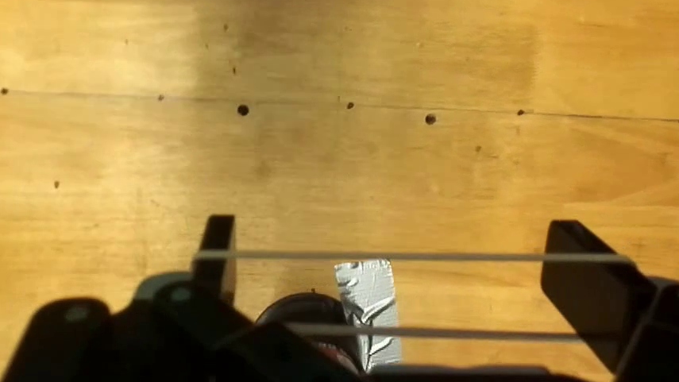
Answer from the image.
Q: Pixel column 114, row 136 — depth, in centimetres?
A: around 46.6 centimetres
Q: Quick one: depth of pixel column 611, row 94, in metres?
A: around 0.520 metres
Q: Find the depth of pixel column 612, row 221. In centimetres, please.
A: around 53.7 centimetres
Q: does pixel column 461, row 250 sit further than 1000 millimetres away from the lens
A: no
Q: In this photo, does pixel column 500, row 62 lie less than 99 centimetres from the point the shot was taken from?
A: yes
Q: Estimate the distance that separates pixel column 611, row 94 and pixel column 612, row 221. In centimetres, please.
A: around 11.1 centimetres
